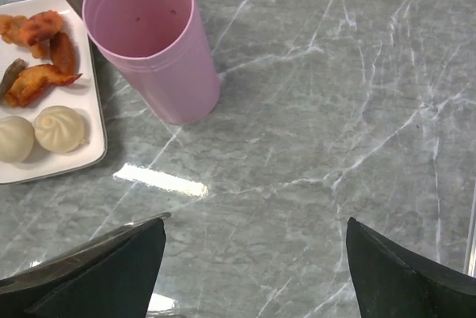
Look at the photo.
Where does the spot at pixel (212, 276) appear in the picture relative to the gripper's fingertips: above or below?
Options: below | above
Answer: below
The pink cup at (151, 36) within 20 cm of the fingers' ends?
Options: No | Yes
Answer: No
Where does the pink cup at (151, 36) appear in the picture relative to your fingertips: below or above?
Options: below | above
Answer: above
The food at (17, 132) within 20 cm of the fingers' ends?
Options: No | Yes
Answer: No
